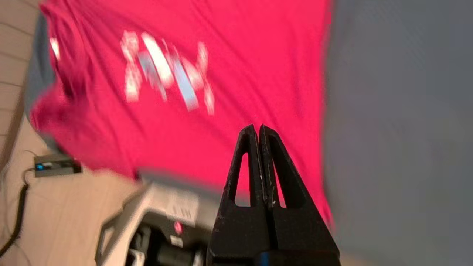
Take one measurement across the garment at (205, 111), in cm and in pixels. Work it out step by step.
Actual size ≈ 54.8 cm
Opposite edges: (31, 111), (322, 111)
Apparent size = 322 - 31 = 291 px
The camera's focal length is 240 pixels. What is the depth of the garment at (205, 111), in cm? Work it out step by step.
Distance = focal length × actual size / apparent size = 240 × 54.8 / 291 = 45.2 cm
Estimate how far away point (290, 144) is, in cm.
39.3
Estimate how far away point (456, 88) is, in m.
0.36
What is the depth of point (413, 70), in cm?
37.2
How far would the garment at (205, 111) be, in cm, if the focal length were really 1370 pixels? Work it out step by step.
Distance = focal length × actual size / apparent size = 1370 × 54.8 / 291 = 258.0 cm
